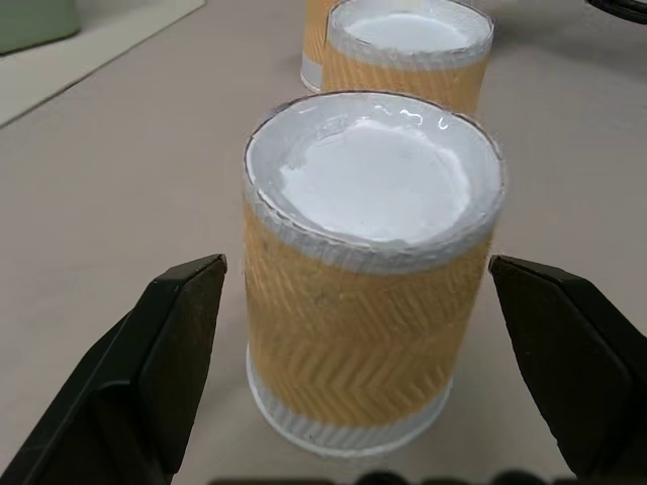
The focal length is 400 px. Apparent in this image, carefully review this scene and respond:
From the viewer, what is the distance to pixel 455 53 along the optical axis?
0.121 meters

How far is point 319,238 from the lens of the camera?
0.071 meters

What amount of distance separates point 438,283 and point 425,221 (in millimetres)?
13

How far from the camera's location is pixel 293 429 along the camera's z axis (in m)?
0.112

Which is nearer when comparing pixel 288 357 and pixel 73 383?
pixel 73 383

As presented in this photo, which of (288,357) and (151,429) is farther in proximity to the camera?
(288,357)

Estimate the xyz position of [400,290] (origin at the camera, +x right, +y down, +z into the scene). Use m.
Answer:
(0.014, 0.009, 0.075)

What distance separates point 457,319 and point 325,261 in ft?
0.128

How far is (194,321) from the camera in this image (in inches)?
3.14

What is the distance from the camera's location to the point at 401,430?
4.22 inches

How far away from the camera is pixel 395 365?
0.285 feet

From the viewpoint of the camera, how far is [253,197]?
0.080 meters

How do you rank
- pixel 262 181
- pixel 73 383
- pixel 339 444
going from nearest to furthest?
pixel 73 383 < pixel 262 181 < pixel 339 444

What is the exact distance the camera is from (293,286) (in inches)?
3.10

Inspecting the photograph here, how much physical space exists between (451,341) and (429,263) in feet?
0.101

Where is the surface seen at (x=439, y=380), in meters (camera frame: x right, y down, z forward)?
(0.029, 0.035, 0.102)

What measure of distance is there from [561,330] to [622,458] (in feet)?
0.068

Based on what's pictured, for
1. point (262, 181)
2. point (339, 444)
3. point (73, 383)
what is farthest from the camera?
point (339, 444)

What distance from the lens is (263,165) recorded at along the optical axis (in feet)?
0.277

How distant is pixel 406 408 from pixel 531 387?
3.1 centimetres

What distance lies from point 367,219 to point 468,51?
8.3 cm

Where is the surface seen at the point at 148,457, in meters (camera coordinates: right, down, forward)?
(-0.029, 0.035, 0.064)

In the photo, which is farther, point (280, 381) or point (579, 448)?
point (280, 381)
